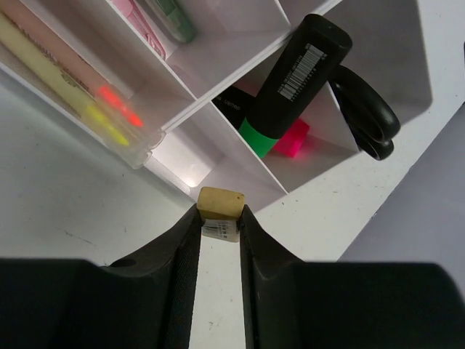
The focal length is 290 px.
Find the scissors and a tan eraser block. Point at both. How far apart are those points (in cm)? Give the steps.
Scissors: pixel (372, 120), depth ≈ 14.0 cm
Tan eraser block: pixel (216, 203), depth ≈ 13.5 cm
Difference across the image ≈ 8.7 cm
Depth difference = 14.0 − 13.5 = 0.5 cm
Distance = √(difference across the image² + depth difference²) = √(8.7² + 0.5²) = 8.7 cm
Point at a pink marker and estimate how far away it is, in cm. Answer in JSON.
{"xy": [134, 14], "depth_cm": 18.2}
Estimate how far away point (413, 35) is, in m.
0.147
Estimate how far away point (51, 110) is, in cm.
18.8
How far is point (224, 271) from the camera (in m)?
0.334
